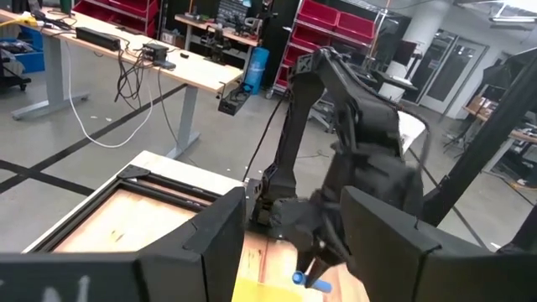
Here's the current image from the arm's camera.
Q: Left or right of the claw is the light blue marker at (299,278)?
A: right
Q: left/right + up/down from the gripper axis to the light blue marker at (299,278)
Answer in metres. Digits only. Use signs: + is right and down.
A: [0.032, 0.259]
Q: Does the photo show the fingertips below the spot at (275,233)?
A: no
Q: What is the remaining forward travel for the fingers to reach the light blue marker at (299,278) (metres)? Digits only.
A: 0.221
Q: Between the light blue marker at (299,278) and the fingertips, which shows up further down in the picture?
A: the light blue marker at (299,278)
